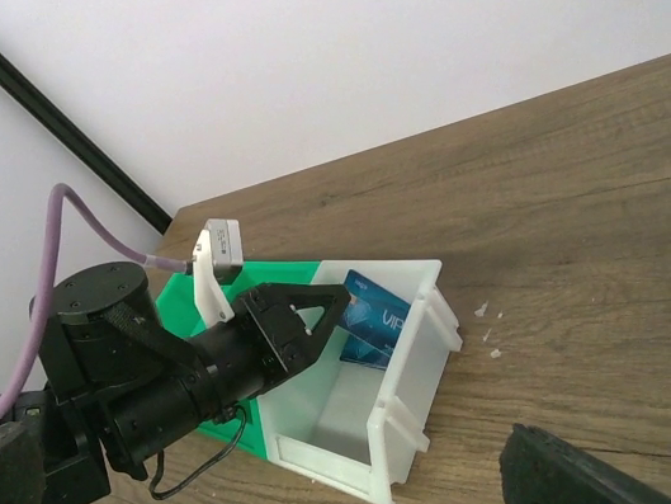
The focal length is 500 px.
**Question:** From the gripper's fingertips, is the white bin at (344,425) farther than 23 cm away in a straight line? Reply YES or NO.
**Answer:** YES

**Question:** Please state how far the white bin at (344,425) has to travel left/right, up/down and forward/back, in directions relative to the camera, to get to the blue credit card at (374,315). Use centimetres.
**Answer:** right 2.1 cm, up 9.9 cm, back 2.3 cm

